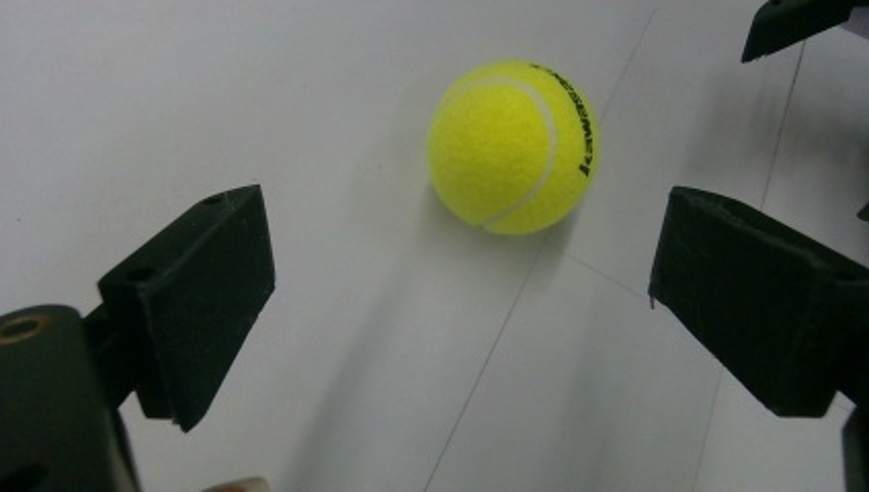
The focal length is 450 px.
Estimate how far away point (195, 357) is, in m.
0.07
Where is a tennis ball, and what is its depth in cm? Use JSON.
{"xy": [515, 138], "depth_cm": 14.7}
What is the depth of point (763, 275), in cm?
6.9
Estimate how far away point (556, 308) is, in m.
0.19
